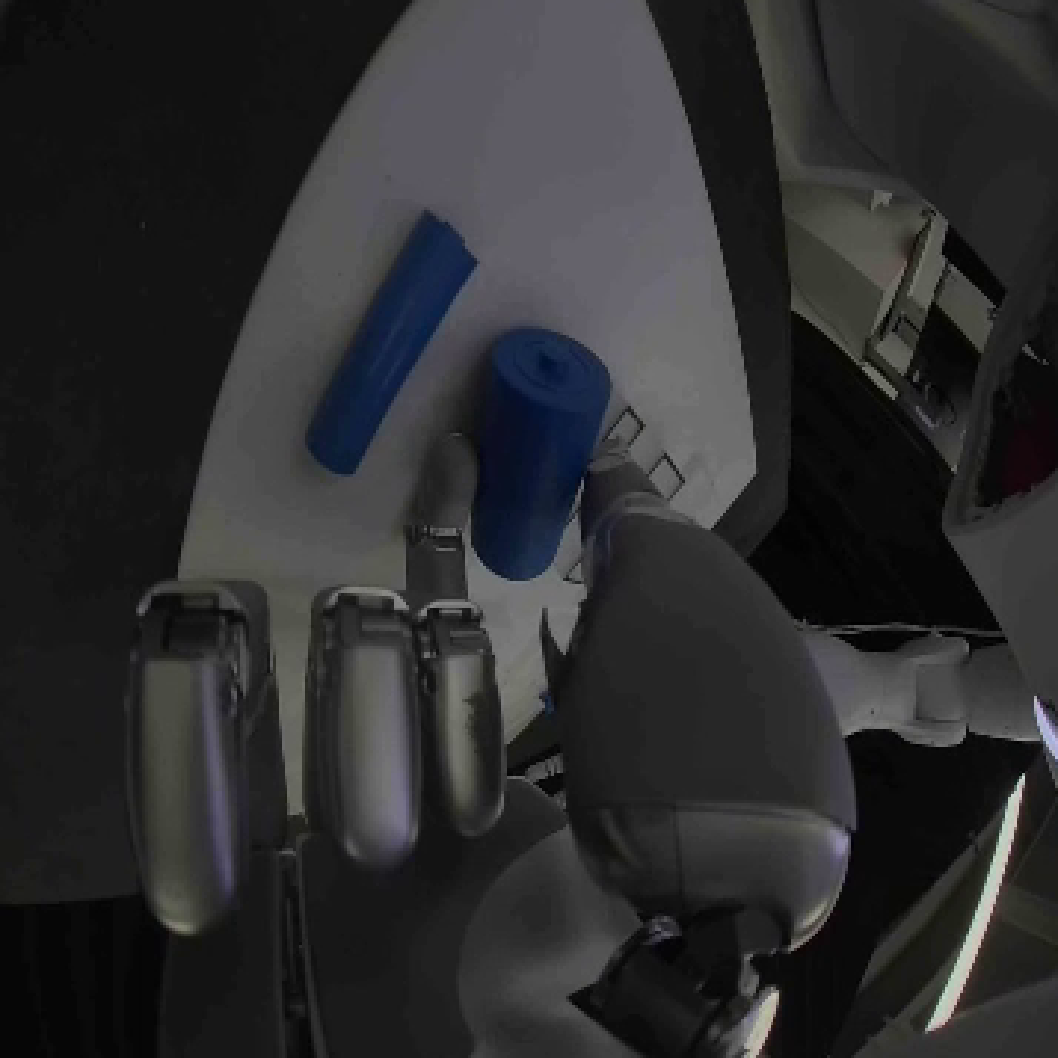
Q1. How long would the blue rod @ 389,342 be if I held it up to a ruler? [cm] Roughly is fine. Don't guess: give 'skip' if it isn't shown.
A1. 5 cm or so.

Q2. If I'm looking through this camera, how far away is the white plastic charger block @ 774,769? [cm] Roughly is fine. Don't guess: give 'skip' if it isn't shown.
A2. skip

